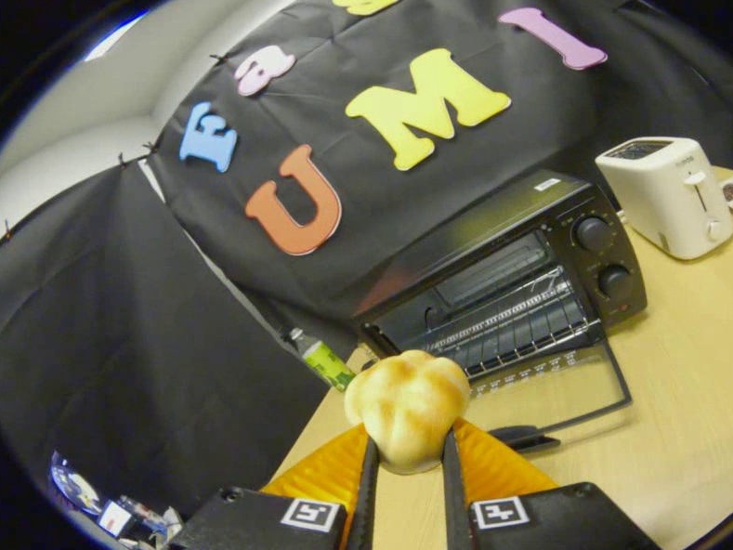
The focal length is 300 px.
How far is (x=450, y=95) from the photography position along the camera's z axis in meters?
0.597

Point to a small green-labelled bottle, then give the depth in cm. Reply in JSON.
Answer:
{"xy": [321, 359], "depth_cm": 59.2}

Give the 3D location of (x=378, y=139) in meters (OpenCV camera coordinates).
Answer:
(0.018, -0.403, 0.700)

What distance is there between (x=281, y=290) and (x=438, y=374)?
0.844 m

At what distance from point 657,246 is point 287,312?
3.234 ft

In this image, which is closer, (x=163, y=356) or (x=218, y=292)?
(x=163, y=356)

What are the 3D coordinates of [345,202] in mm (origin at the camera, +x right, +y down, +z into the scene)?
(-61, -220, 775)

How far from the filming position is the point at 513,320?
378 mm

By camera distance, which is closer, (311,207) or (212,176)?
(311,207)

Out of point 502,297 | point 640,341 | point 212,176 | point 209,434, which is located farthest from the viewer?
point 212,176

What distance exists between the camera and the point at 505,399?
0.994 ft

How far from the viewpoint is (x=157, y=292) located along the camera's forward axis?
794 mm

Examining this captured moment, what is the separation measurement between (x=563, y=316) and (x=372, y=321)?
0.244 metres

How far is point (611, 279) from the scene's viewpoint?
22.0 centimetres

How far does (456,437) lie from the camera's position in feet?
0.325

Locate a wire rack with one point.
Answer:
(517, 330)

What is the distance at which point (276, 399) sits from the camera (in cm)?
84.3

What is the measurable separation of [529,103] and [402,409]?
0.773 metres

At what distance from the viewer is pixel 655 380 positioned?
0.162 metres
